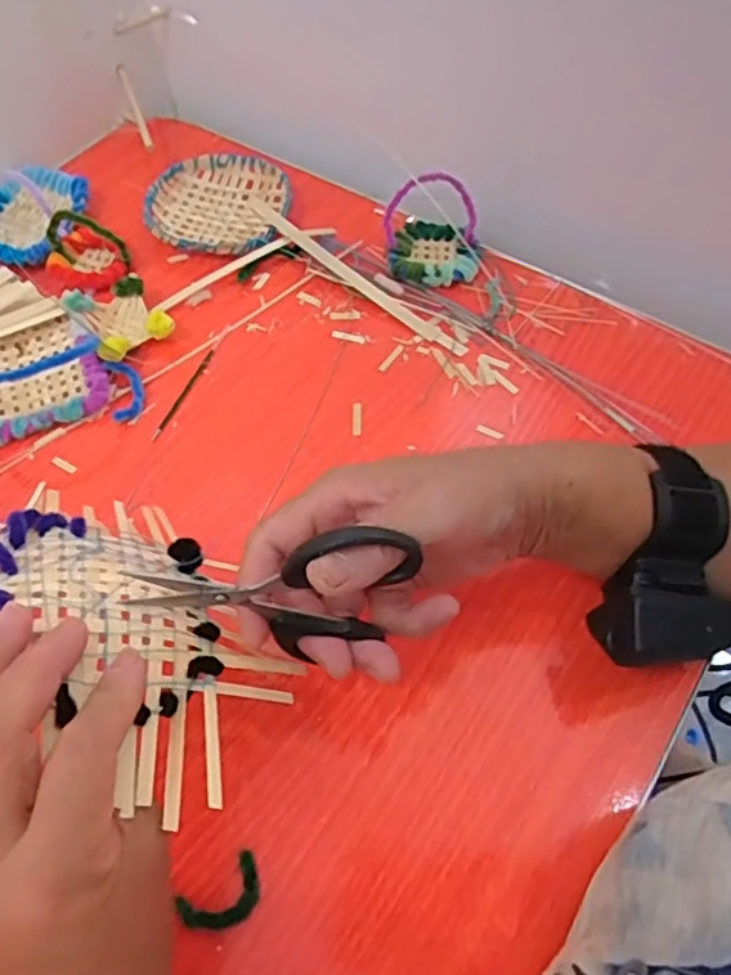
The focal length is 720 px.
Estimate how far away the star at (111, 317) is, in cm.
48.8
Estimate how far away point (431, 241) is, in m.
0.481
